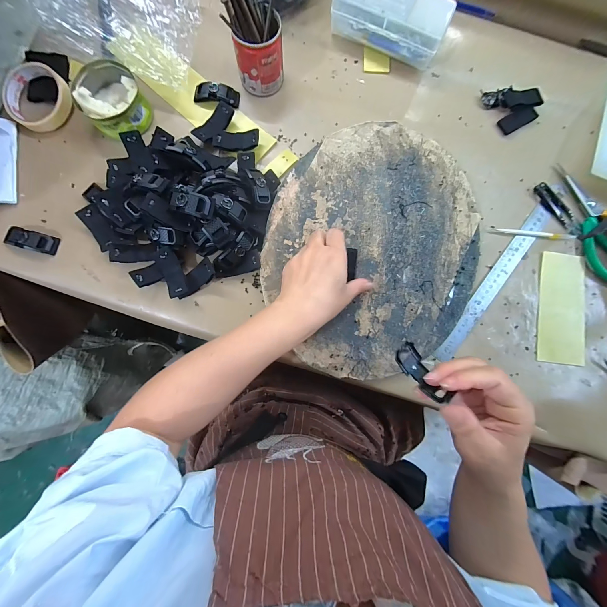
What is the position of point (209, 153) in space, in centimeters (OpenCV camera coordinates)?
(-13.7, -21.9, 37.6)

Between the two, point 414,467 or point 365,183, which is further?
point 414,467

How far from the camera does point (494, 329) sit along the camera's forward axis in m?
0.362

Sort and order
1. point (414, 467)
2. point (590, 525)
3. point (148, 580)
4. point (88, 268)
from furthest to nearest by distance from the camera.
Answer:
1. point (590, 525)
2. point (414, 467)
3. point (88, 268)
4. point (148, 580)

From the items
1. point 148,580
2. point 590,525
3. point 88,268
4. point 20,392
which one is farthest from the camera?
point 590,525

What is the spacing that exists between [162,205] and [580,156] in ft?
2.019

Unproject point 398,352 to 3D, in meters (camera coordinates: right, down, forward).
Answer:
(0.085, 0.044, 0.229)

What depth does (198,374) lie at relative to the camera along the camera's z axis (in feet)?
0.831

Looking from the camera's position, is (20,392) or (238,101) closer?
(238,101)

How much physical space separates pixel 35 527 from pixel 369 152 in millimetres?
495

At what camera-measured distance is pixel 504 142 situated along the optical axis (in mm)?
401

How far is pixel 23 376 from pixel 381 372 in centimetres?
83.2

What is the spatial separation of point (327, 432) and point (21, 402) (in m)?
0.769

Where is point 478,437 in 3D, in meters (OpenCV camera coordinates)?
(0.138, 0.105, 0.202)

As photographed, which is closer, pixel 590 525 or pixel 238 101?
pixel 238 101

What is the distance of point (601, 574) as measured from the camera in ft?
3.118

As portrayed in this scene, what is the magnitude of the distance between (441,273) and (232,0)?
431mm

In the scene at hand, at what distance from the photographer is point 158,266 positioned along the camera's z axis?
0.340 metres

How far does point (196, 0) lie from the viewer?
0.405m

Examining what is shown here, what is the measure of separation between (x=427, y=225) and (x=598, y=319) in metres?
0.285

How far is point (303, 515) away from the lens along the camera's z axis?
19.8cm

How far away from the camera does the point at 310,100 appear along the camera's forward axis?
39.9 centimetres

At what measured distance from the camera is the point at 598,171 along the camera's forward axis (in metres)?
0.382
